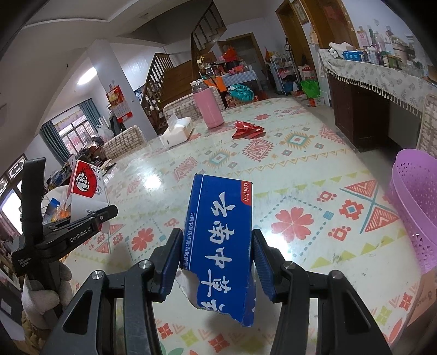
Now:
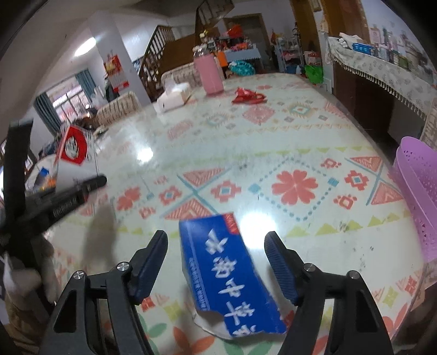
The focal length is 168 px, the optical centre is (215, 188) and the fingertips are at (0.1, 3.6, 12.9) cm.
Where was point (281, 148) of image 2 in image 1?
[279, 187]
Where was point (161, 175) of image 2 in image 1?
[171, 217]
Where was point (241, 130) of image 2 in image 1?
[242, 168]
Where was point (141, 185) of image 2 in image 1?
[153, 227]
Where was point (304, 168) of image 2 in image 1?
[301, 204]
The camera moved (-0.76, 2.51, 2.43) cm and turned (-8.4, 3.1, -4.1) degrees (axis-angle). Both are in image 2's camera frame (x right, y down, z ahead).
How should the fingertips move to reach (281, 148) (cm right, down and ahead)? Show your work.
Match in image 1: (279, 187)
Lens distortion: too large to triangulate
Depth by eye ≈ 22.5 cm
Right of the camera ≈ 9.5 cm
Down from the camera ≈ -5.7 cm
Offset = (right, down, depth) - fingertips = (9.5, -5.7, 22.5) - (0.1, 3.6, 12.9) = (9.4, -9.3, 9.6) cm
Would the fingertips close on that exact spot? no
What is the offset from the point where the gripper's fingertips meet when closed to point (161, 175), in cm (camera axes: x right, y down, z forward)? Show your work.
Match in image 1: (171, 217)
Lens distortion: too large to triangulate
Depth by eye ≈ 26.8 cm
Right of the camera ≈ -9.0 cm
Down from the camera ≈ -2.2 cm
Offset = (right, down, depth) - fingertips = (-9.0, -2.2, 26.8) - (0.1, 3.6, 12.9) = (-9.1, -5.8, 13.9) cm
Would the fingertips close on that exact spot? no
